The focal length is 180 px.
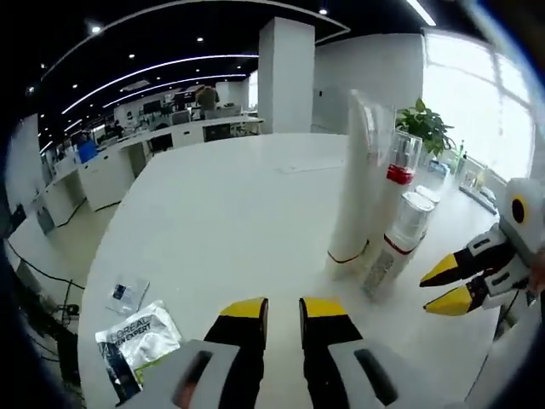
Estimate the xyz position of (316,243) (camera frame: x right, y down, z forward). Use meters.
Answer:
(0.050, 0.039, 0.248)

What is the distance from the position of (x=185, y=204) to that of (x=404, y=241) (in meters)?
0.357

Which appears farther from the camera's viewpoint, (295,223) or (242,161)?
(242,161)

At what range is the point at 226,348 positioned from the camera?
56 millimetres

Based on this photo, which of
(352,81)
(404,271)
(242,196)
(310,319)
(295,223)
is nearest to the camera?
(310,319)

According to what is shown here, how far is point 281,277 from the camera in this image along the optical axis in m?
0.200

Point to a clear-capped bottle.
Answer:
(407, 230)

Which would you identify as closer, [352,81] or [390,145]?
[390,145]

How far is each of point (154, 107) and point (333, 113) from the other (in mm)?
4248

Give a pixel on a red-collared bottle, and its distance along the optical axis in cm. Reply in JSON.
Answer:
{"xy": [397, 175], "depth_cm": 14.0}

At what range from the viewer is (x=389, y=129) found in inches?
4.63

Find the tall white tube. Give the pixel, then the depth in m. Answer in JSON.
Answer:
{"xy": [360, 183], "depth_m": 0.125}

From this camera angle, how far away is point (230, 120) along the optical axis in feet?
6.883

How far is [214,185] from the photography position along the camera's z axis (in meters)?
0.394

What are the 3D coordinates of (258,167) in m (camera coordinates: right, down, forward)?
(-0.063, -0.135, 0.492)

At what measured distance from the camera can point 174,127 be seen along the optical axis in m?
1.909

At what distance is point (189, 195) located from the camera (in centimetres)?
35.4

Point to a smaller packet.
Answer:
(128, 292)

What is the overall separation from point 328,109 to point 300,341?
3354 millimetres

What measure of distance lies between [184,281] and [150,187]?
359 millimetres

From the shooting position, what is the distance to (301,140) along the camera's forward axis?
85.8 centimetres

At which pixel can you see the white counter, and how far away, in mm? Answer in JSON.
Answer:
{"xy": [213, 221], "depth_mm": 281}
